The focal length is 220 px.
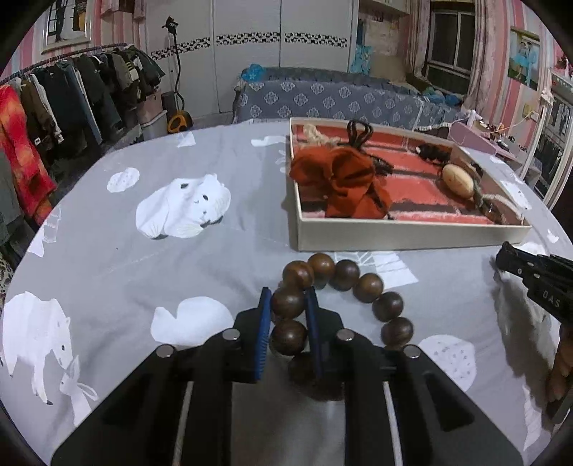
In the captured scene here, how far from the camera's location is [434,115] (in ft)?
4.058

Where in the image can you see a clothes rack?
(54, 108)

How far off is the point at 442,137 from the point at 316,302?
1.995 meters

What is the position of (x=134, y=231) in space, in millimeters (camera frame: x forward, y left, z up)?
(181, 151, 3)

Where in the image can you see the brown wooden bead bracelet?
(367, 287)

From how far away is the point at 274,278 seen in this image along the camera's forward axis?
0.156 m

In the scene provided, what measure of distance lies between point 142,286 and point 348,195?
0.178 m

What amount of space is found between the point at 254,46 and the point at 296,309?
132.10 inches

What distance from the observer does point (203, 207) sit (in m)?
0.204

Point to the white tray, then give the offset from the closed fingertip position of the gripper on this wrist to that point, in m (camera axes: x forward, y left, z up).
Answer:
(394, 238), offset (0.032, -0.087, 0.032)

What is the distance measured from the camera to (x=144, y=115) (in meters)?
1.816

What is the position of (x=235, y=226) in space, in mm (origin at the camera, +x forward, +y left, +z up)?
(189, 45, 8)

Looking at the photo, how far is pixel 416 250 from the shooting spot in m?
0.174

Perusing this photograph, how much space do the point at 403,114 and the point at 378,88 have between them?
47.98 inches

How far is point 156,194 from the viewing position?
220mm

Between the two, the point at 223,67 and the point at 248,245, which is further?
the point at 223,67

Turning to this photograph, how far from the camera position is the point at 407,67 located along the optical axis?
2.266 metres

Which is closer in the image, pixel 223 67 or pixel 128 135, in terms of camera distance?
pixel 128 135

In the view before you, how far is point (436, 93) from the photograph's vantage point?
6.006 feet

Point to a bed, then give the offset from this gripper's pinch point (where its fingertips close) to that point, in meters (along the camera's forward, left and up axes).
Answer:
(340, 97), offset (1.024, -0.338, 0.894)

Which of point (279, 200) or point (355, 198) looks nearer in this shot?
point (355, 198)
